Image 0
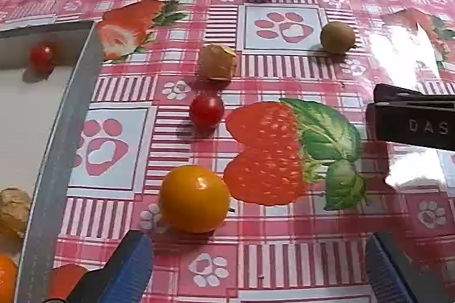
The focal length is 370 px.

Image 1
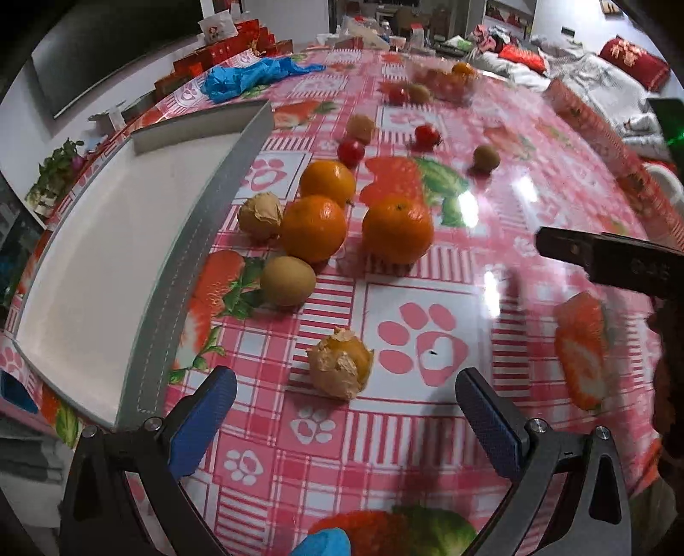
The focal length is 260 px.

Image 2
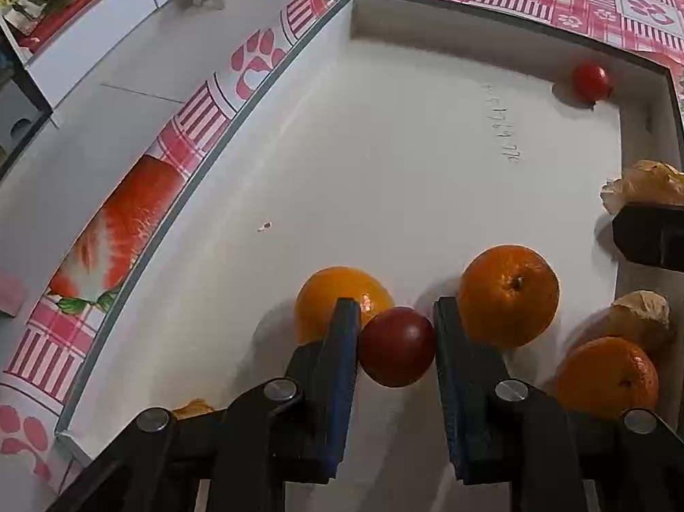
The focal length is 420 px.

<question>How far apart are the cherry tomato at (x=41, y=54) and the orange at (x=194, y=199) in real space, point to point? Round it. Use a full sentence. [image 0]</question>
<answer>Taking depth into account, the cherry tomato at (x=41, y=54) and the orange at (x=194, y=199) are 18 centimetres apart.</answer>
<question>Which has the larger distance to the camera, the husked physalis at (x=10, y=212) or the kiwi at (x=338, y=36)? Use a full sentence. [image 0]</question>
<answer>Of the pair the husked physalis at (x=10, y=212) and the kiwi at (x=338, y=36), the one farther out is the kiwi.</answer>
